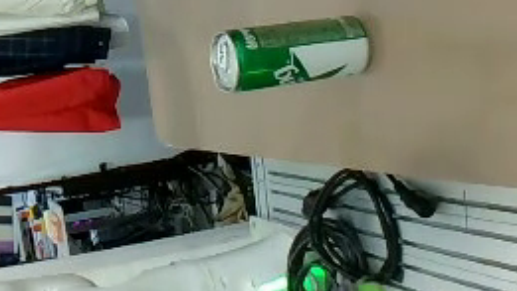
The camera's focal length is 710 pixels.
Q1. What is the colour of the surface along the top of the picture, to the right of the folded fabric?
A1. Tan or light brown

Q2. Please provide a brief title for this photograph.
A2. Workspace Seen from a Robot's Wrist

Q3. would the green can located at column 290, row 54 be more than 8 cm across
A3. No.

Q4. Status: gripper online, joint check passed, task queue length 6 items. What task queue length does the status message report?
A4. The status message reports a task queue length of 6 items.

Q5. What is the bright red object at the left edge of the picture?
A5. Folded red fabric

